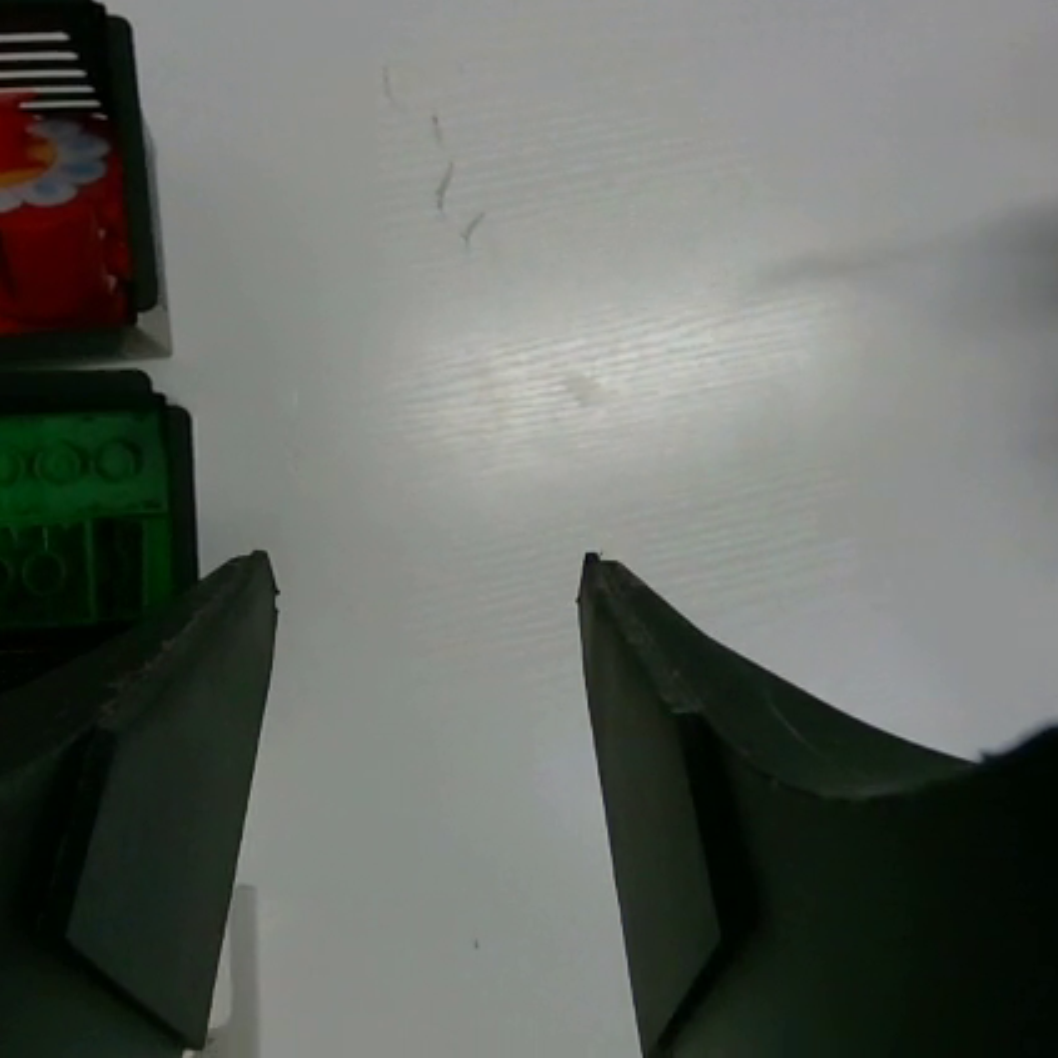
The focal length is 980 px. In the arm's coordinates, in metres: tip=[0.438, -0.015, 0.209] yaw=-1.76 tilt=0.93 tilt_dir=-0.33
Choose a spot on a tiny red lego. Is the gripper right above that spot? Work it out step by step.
Tiny red lego: at (3, 206)
Going straight down, the gripper lands at: (342, 537)
Gap right in the image: about -0.095 m
Gap up in the image: about 0.092 m
Image right, in the arm's axes = (cos(yaw), sin(yaw)) = (cos(-1.76), sin(-1.76)) = (-0.188, -0.982)
Image up, in the arm's axes = (-sin(yaw), cos(yaw)) = (0.982, -0.188)
Move = gap right * image right + gap up * image up = -0.095 * (-0.188, -0.982) + 0.092 * (0.982, -0.188) = (0.108, 0.076) m
New position = tip + move = (0.438, -0.015) + (0.108, 0.076) = (0.546, 0.061) m
Distance to move = sqrt(0.108^2 + 0.076^2) = 0.132 m
Lined up (within 0.02 m)? 0.132 >= 0.02, so no
